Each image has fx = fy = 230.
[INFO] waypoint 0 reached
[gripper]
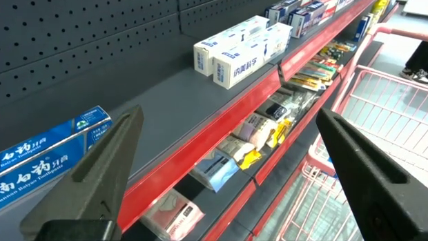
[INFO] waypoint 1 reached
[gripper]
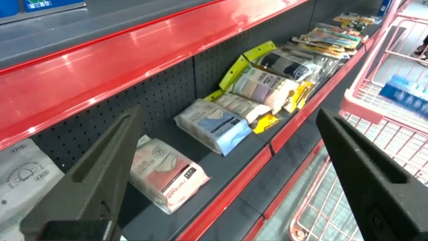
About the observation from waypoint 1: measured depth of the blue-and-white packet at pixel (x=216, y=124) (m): 0.621
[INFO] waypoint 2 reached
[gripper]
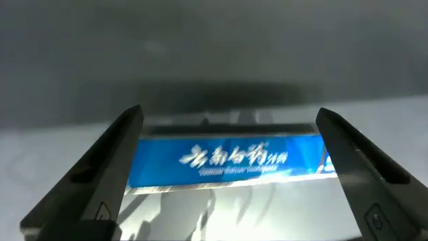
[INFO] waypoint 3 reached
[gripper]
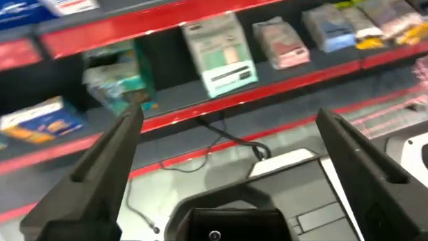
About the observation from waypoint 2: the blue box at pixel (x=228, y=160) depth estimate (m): 0.153
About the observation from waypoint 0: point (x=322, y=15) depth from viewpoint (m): 0.635
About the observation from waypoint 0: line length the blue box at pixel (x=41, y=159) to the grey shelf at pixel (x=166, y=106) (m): 0.180
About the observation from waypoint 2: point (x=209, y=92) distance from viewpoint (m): 0.211
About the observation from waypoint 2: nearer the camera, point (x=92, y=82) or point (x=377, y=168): point (x=377, y=168)
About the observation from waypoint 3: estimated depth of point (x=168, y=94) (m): 0.766
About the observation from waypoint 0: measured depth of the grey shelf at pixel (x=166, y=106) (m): 0.373
